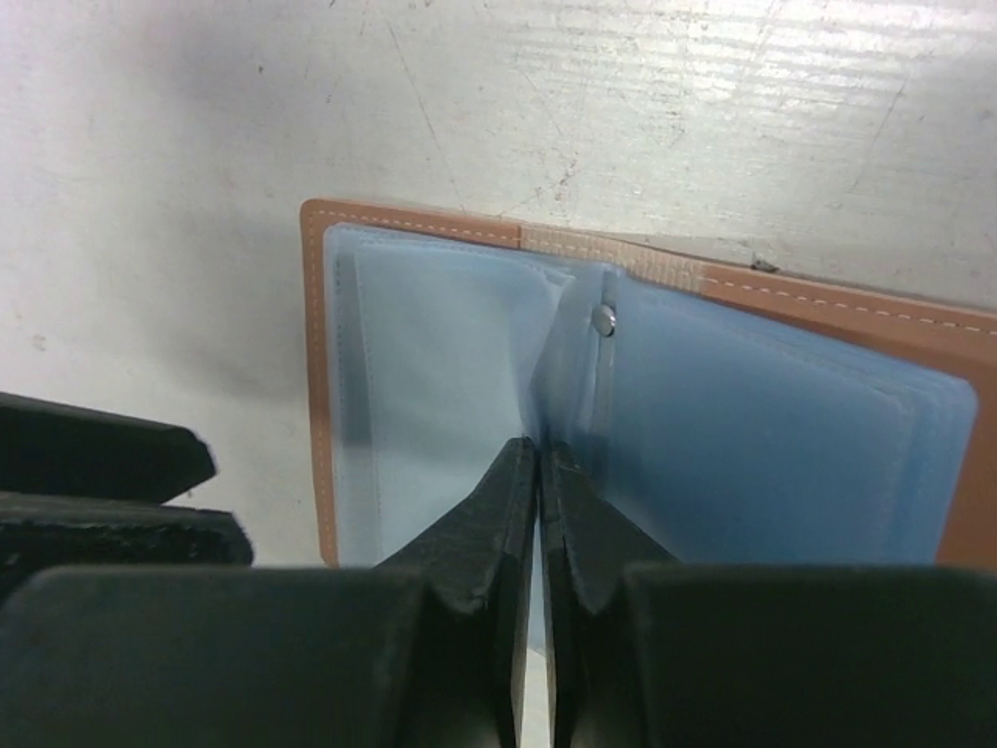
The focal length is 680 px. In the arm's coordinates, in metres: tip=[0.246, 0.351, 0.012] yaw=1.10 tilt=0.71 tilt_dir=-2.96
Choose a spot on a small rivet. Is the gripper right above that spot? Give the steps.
Small rivet: pixel (605, 320)
Spot straight below the gripper: (550, 445)
Offset right in the picture: about 0.014 m
Offset up in the picture: about 0.032 m
Picture right, in the arm's axes = (cos(yaw), sin(yaw)) = (cos(1.10), sin(1.10)) = (0.454, 0.891)
Picture up, in the arm's axes = (-sin(yaw), cos(yaw)) = (-0.891, 0.454)
Move = offset right * picture right + offset up * picture up = 0.014 * (0.454, 0.891) + 0.032 * (-0.891, 0.454) = (-0.022, 0.027) m
Target = tip + move = (0.246, 0.351) + (-0.022, 0.027) = (0.224, 0.378) m
Length of the move = sqrt((-0.022)^2 + 0.027^2) = 0.035 m
Lined up (within 0.02 m)? 0.035 >= 0.02, so no
